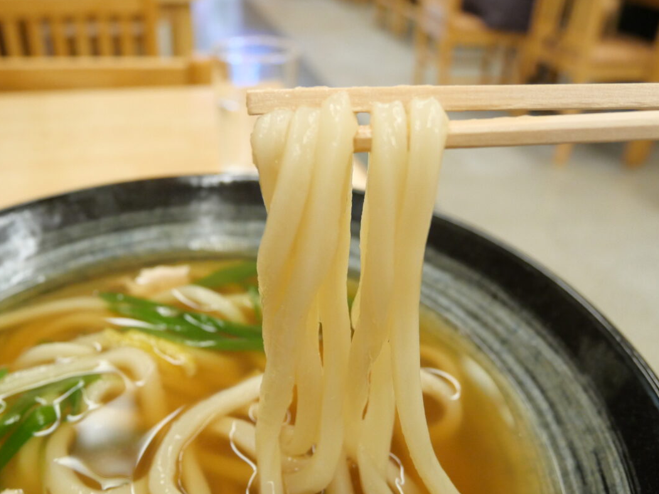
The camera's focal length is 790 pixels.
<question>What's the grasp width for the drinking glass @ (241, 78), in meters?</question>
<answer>Close to 0.059 meters.</answer>
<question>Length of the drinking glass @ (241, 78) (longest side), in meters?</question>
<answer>It's 0.100 meters long.</answer>
